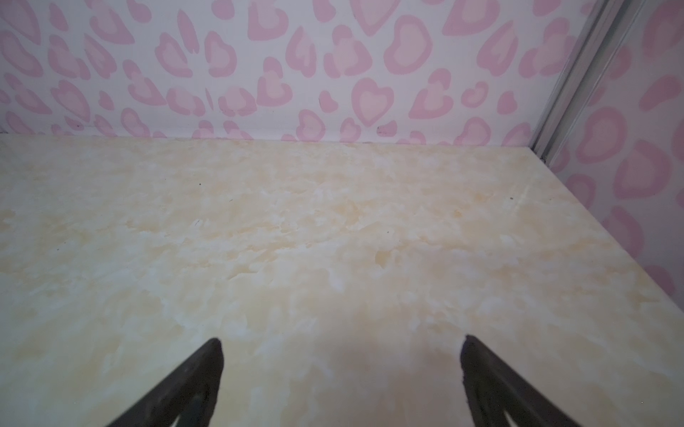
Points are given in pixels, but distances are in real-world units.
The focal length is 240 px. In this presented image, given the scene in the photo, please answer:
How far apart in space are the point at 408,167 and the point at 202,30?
0.39 meters

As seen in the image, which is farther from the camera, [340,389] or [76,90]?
[76,90]

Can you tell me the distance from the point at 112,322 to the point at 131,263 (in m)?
0.06

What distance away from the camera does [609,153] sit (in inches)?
12.53

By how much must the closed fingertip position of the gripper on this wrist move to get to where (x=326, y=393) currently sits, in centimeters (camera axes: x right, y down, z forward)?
(-0.8, 6.3, 6.8)

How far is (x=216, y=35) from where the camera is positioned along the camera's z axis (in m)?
0.39

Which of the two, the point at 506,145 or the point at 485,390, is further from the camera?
the point at 506,145

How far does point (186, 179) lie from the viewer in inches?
14.12

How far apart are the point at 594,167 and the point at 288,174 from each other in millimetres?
439

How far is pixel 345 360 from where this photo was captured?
0.580ft

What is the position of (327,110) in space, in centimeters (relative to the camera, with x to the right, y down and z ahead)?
(-2.2, -17.7, 43.7)

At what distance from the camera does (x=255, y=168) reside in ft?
1.24

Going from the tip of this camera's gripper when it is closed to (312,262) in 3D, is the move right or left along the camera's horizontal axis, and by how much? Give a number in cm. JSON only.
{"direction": "left", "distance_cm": 2.7}

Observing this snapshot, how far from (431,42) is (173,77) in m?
0.45

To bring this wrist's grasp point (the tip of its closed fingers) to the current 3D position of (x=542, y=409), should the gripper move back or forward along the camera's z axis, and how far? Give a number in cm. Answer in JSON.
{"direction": "back", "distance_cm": 3.3}

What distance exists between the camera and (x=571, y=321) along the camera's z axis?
0.631 ft

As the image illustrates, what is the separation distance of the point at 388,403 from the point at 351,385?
26 millimetres

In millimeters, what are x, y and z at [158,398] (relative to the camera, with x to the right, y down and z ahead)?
(-49, 47, 64)

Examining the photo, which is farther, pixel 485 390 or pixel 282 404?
pixel 282 404

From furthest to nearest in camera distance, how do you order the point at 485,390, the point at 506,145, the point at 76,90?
1. the point at 76,90
2. the point at 506,145
3. the point at 485,390

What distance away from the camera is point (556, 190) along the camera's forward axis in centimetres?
31.4

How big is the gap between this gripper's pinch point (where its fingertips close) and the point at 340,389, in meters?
0.09

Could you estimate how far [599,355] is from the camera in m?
0.17

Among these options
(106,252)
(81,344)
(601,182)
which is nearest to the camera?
(81,344)

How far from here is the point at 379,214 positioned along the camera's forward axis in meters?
0.29

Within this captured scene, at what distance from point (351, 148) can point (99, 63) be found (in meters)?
0.48

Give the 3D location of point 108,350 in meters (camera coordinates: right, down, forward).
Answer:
(-0.182, 0.100, 0.187)
